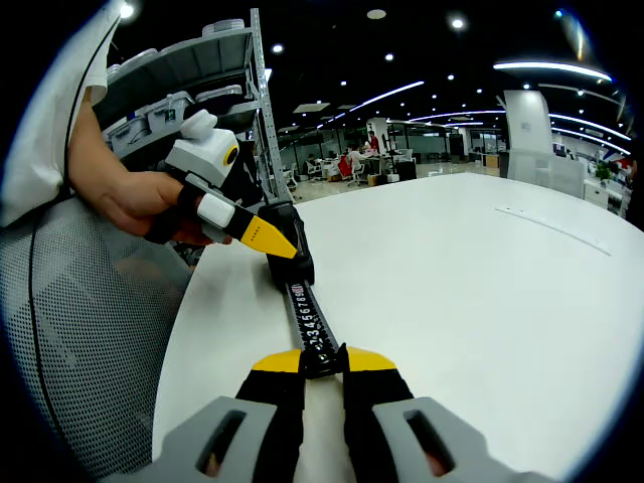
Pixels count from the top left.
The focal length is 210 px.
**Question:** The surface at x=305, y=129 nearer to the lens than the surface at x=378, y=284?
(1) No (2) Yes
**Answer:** 1

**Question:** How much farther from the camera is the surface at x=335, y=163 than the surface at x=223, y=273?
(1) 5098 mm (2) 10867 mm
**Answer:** 1

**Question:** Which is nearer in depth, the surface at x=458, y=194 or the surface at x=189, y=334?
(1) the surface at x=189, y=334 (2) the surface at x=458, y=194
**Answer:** 1

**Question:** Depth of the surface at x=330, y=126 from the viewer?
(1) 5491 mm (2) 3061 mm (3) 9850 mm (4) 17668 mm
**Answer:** 1

